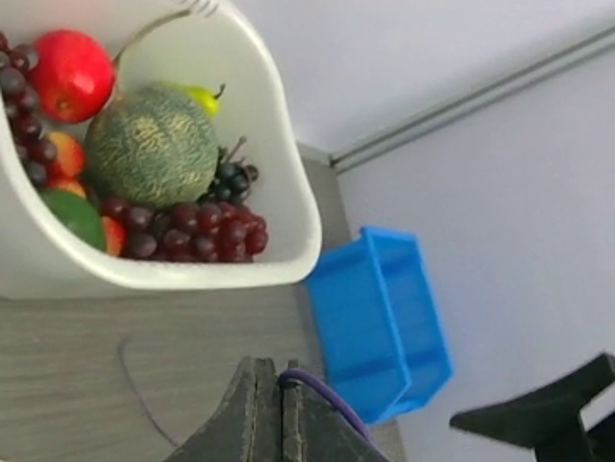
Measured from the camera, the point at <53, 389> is five hundred twenty-three millimetres away.
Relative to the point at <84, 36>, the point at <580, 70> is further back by three hundred forty-six millimetres.
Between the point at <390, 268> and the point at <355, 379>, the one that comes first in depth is the point at <355, 379>.
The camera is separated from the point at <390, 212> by one thousand seventy millimetres.
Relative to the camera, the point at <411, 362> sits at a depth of nine hundred thirty-six millimetres.
